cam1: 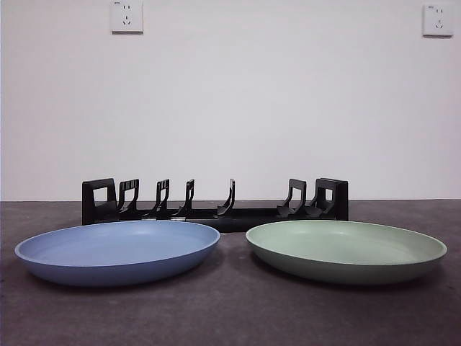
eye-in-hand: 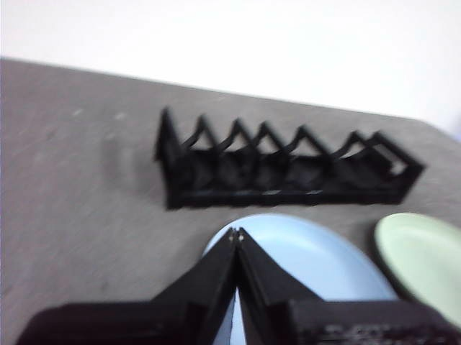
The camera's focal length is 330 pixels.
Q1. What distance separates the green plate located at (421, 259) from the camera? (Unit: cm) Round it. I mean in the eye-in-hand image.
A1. approximately 44 cm

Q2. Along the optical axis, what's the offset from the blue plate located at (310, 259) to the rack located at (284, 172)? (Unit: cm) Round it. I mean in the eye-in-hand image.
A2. approximately 6 cm

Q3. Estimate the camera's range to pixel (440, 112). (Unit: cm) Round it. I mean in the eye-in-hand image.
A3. approximately 108 cm

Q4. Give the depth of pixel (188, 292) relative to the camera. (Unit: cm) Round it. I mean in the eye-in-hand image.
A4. approximately 8 cm

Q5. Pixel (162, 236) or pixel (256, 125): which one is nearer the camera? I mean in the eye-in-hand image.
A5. pixel (162, 236)

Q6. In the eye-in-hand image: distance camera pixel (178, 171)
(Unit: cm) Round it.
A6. approximately 37 cm

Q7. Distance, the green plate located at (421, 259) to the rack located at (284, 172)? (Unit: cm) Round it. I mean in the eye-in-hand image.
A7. approximately 22 cm

